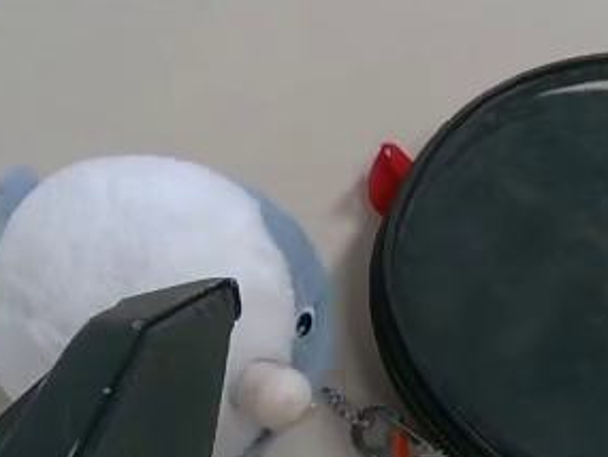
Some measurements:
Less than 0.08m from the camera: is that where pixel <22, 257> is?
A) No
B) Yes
A) No
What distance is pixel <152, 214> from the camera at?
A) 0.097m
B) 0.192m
B) 0.192m
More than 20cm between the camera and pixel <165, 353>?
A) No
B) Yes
A) No
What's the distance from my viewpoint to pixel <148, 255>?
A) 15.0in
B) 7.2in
B) 7.2in
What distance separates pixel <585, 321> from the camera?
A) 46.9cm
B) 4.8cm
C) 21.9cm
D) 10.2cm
C) 21.9cm
